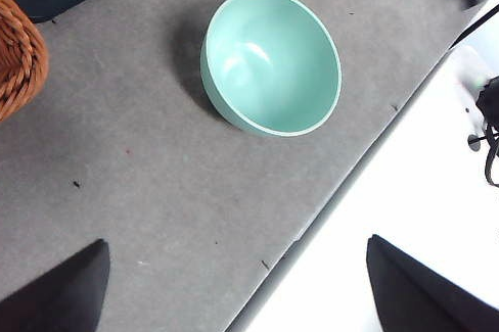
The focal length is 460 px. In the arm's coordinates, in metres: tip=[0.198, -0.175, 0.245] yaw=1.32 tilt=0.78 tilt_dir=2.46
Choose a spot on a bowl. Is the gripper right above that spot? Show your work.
Bowl: pixel (271, 61)
Where the gripper would land: (117, 282)
Offset right in the image: about 0.118 m
Offset up in the image: about 0.188 m
Image right, in the arm's axes = (cos(yaw), sin(yaw)) = (cos(1.32), sin(1.32)) = (0.248, 0.969)
Image up, in the arm's axes = (-sin(yaw), cos(yaw)) = (-0.969, 0.248)
Move = offset right * image right + offset up * image up = 0.118 * (0.248, 0.969) + 0.188 * (-0.969, 0.248) = (-0.153, 0.161) m
Target = tip + move = (0.198, -0.175) + (-0.153, 0.161) = (0.045, -0.014) m
Length of the move = sqrt((-0.153)^2 + 0.161^2) = 0.222 m
Lined up (within 0.02 m)? 0.222 >= 0.02, so no
